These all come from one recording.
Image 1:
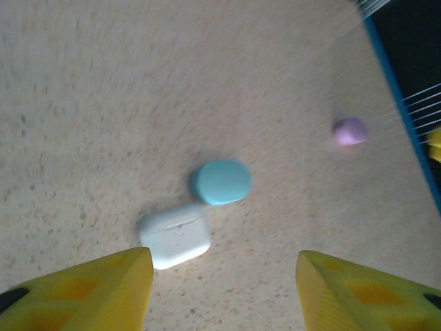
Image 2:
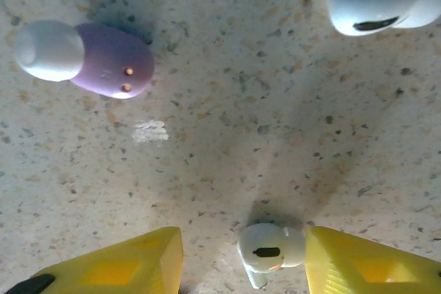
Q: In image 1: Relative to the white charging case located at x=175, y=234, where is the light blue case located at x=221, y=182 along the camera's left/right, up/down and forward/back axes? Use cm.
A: right 3.7 centimetres, up 3.9 centimetres and forward 3.3 centimetres
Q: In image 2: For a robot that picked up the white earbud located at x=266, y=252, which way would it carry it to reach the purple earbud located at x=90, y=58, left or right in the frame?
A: left
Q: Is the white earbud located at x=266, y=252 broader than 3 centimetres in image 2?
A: no
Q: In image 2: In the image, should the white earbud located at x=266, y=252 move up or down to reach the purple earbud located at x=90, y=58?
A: up
